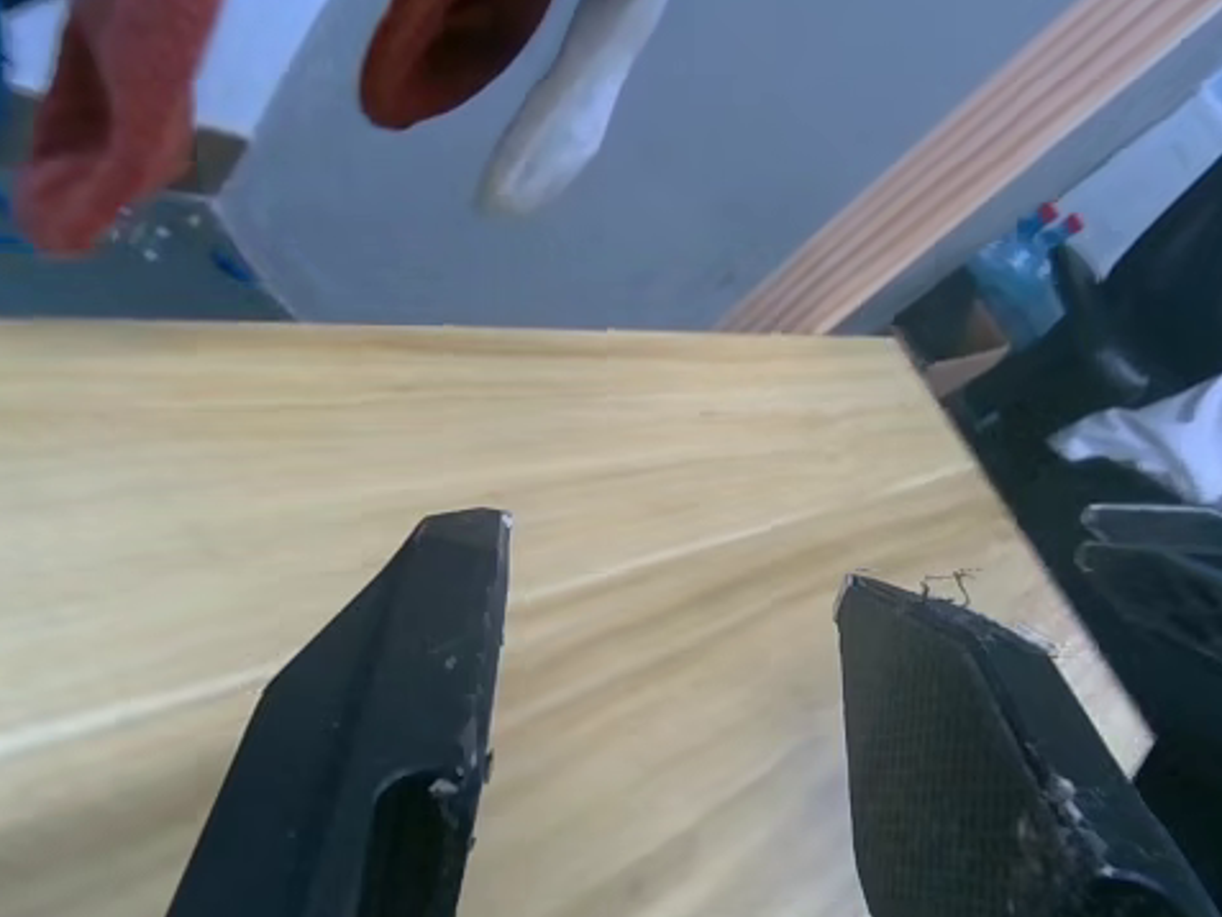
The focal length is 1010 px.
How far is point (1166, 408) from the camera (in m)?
0.937
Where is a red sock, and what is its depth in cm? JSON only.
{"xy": [114, 113], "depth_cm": 19.2}
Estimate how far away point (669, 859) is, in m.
0.286
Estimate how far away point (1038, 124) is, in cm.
51.7
